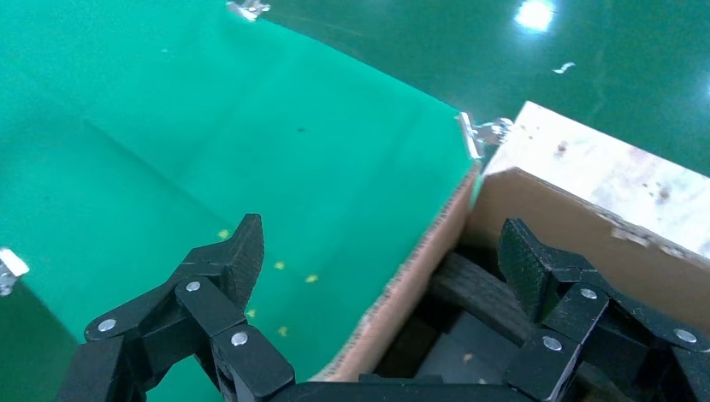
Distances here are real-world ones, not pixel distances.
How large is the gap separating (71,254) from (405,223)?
0.560 m

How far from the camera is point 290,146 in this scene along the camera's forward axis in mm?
605

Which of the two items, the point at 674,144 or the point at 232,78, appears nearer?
the point at 674,144

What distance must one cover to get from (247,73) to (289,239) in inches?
12.32

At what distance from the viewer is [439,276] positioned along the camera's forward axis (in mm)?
440

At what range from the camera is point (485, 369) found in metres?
0.469

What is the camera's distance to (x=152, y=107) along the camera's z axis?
68.3 cm

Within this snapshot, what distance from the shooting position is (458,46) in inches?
23.10

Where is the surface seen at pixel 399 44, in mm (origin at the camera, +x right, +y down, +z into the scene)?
(72, -257, 612)

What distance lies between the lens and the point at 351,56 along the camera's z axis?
62.5cm

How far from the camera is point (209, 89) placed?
669 mm

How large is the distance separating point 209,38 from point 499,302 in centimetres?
67.1

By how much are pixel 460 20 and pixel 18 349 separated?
0.893 m

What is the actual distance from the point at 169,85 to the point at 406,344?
1.995 feet

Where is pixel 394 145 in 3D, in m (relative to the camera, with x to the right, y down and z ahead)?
(0.060, -0.083, 0.566)

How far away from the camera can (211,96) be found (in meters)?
0.663

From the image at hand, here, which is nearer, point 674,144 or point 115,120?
point 674,144

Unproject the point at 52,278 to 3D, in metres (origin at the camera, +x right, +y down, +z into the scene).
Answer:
(-0.504, 0.129, 0.620)

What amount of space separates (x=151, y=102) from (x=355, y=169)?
413mm

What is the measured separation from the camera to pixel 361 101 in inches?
23.58
